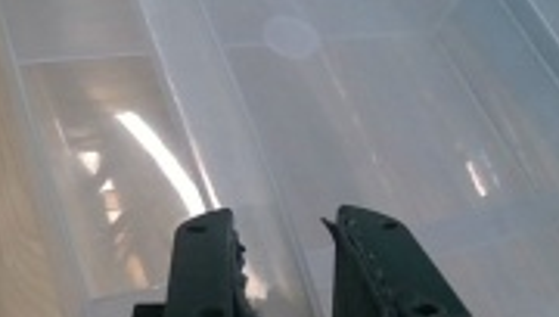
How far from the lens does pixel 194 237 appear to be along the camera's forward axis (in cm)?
10.6

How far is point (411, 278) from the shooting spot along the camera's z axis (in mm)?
87

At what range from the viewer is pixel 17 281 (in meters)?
0.27

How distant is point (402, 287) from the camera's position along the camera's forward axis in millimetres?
84

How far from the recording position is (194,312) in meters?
0.08

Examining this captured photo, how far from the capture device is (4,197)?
0.28 meters

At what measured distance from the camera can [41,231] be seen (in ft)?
0.91

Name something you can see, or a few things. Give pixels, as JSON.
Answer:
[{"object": "clear inner tray", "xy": [234, 141]}]

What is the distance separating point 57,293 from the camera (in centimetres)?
26.7
